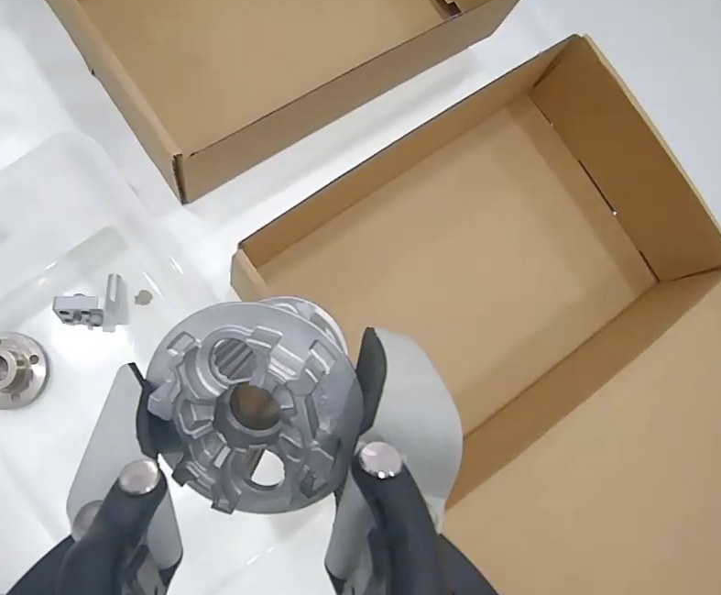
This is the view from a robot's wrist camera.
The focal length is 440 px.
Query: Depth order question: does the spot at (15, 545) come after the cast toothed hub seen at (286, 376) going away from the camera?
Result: Yes
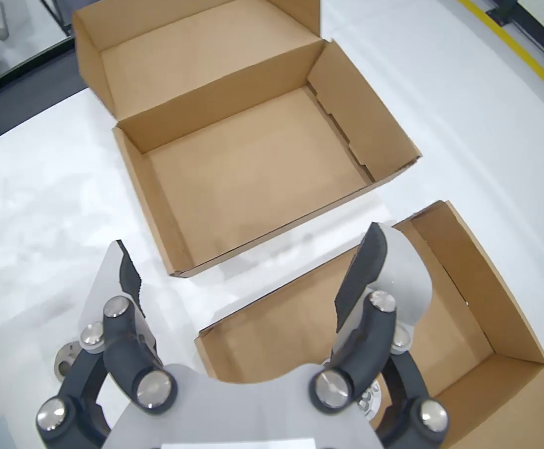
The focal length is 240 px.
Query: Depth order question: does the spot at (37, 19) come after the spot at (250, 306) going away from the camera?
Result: Yes
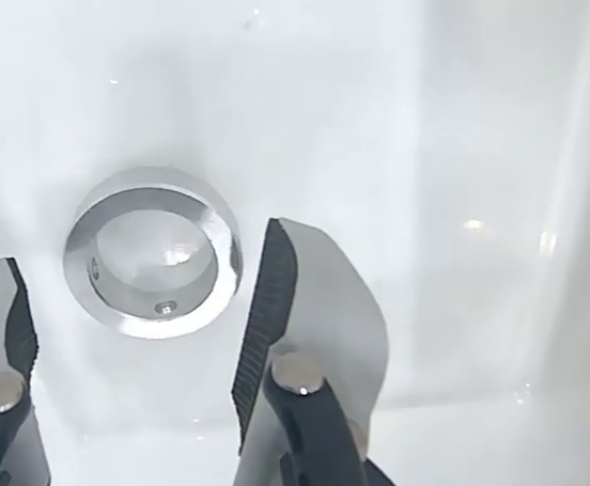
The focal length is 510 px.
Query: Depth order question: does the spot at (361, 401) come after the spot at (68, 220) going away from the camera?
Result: No
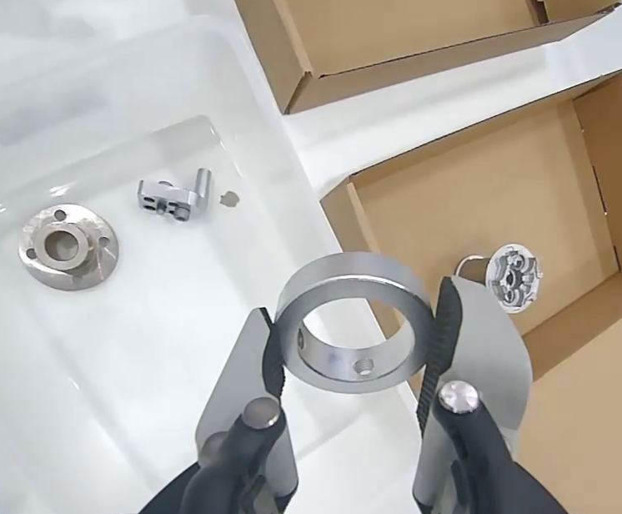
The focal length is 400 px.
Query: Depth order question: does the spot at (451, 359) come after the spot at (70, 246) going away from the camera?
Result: No
